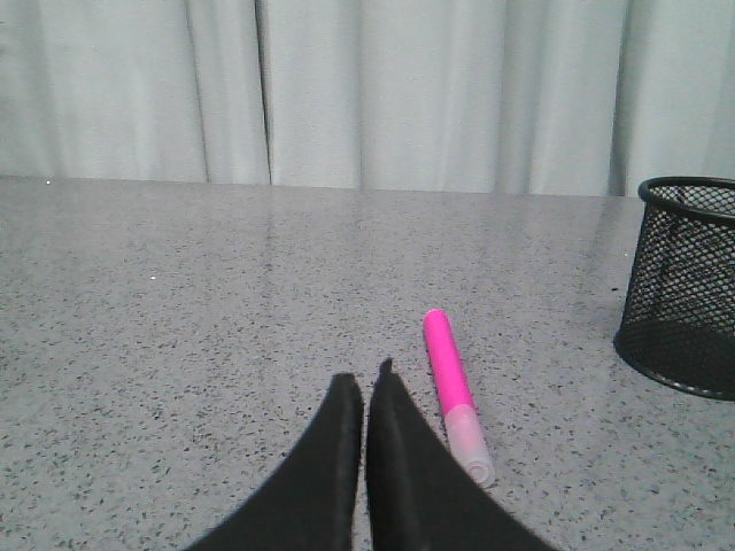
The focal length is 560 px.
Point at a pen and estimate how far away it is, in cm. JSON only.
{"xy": [467, 447], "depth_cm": 23.8}
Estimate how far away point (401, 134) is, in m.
0.673
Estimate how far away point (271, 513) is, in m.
0.067
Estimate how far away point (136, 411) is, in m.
0.266
